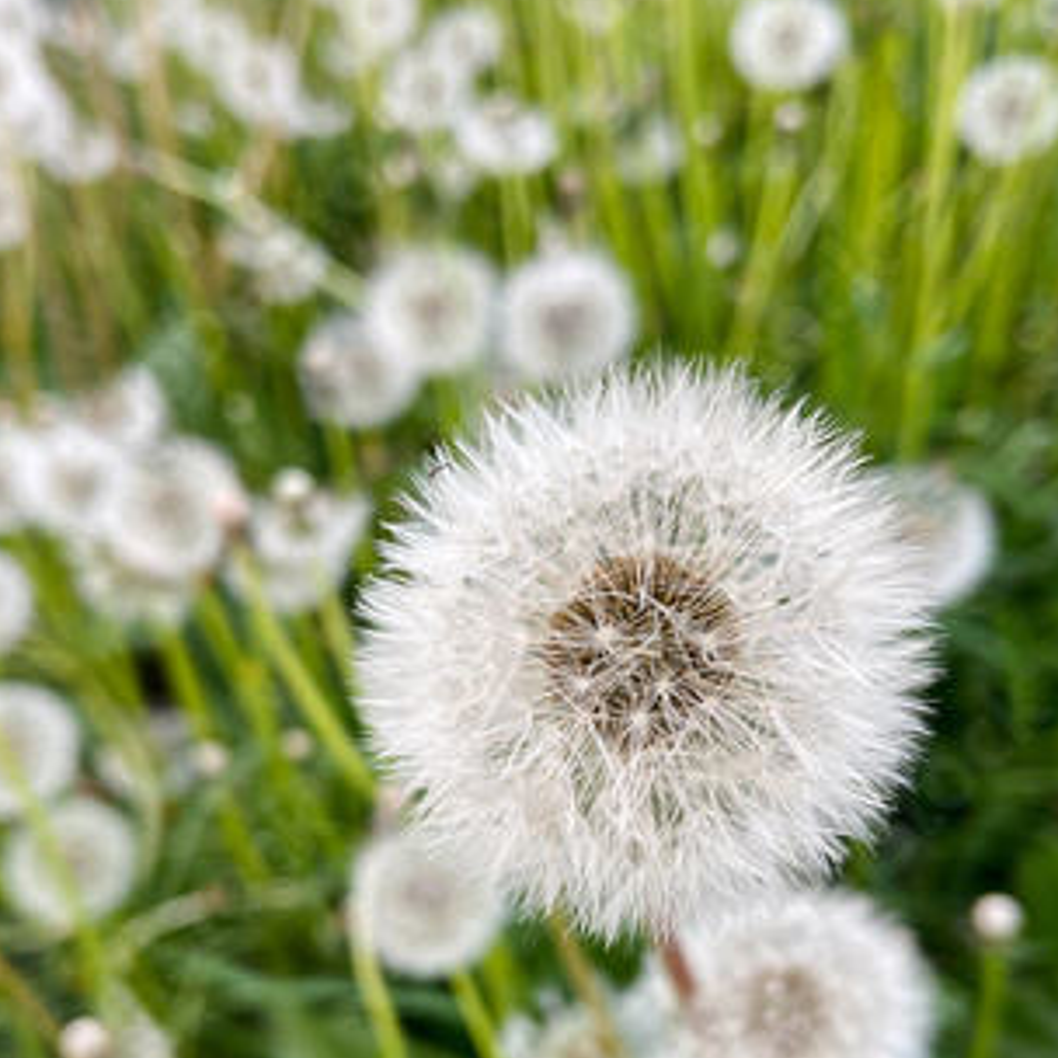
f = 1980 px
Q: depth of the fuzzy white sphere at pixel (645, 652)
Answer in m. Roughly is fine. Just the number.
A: 0.17
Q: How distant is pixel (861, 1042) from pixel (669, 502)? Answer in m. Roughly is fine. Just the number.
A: 0.08
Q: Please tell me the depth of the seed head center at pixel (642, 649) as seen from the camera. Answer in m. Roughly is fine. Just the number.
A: 0.17
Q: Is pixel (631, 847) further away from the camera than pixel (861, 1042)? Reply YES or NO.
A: NO
